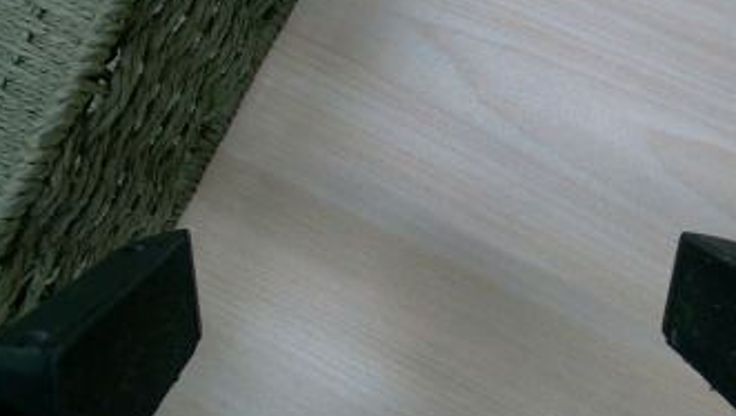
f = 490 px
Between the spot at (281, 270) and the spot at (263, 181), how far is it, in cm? 3.1 cm
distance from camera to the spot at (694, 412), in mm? 141 mm
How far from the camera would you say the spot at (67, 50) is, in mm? 177 mm
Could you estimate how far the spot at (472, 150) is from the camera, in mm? 159 mm
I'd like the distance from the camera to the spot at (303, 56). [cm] 17.1 cm
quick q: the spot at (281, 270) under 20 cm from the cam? Yes
